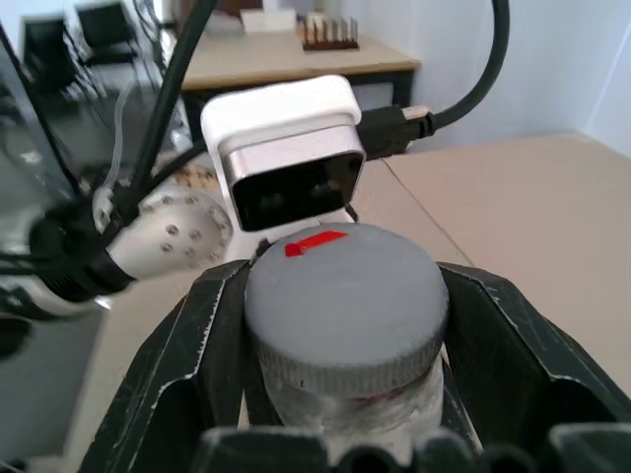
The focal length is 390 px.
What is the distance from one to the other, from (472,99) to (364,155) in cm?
4.9

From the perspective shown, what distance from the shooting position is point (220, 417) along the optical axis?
0.064 metres

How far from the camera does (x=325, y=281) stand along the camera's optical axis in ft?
0.295

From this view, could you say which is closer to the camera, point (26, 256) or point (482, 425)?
point (482, 425)

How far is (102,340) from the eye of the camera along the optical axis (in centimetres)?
35.2

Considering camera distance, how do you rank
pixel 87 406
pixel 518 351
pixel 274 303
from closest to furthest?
pixel 518 351 < pixel 274 303 < pixel 87 406

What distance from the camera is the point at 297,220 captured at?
0.447 ft

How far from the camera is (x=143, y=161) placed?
0.132 m

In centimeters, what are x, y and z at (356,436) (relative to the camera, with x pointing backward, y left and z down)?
(-8.4, -1.0, 4.3)

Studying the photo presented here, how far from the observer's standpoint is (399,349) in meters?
0.074

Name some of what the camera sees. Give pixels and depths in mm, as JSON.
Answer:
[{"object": "grey ribbed lid", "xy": [345, 301], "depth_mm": 85}]

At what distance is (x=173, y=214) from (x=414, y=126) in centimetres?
13.6

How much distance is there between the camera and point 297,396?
83mm

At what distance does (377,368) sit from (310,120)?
69 millimetres

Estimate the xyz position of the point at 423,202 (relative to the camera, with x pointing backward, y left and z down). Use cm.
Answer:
(-54.0, -15.4, -4.6)

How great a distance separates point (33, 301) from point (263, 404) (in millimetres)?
207

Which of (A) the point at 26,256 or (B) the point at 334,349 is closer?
(B) the point at 334,349

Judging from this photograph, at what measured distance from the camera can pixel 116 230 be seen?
17.8cm
